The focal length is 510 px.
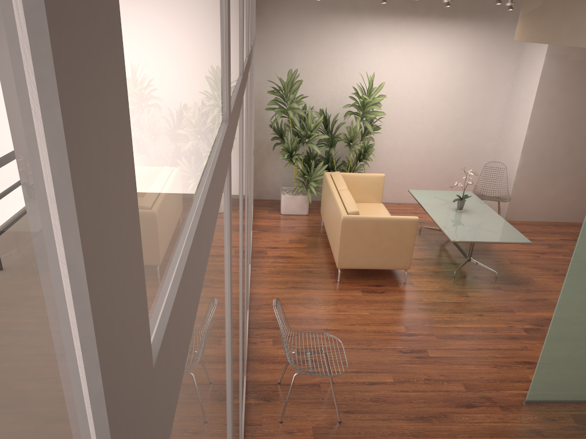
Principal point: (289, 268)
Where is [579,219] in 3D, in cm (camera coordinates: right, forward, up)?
(460, 801, 78)

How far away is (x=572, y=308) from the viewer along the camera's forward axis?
371 cm

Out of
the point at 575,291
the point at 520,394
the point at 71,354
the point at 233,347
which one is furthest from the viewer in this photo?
the point at 520,394

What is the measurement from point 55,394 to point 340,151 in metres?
8.13

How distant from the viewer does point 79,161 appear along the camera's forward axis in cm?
20

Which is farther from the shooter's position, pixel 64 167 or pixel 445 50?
pixel 445 50

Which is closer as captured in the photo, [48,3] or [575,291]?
[48,3]

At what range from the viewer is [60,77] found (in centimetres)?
18

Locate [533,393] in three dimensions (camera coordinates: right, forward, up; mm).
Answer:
(1960, 4053, -1005)

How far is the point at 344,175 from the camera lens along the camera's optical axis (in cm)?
705

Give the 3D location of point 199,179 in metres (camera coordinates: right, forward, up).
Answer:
(-0.12, 0.67, 0.12)

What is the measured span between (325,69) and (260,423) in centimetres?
560

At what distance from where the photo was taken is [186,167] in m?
0.55

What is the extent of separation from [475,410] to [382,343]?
105 cm

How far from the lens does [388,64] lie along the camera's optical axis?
7.50 metres

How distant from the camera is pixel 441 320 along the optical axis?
17.0ft

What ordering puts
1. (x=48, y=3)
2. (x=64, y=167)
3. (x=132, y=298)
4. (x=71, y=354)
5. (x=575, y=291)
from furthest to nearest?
(x=575, y=291) > (x=132, y=298) > (x=71, y=354) > (x=64, y=167) > (x=48, y=3)

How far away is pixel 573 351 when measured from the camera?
388 cm

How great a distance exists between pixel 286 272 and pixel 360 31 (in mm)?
3864

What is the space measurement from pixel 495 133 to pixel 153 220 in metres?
8.65

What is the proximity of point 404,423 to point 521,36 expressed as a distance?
3.33 m

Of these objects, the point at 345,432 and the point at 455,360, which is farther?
the point at 455,360

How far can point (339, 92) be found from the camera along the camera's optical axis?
25.1ft
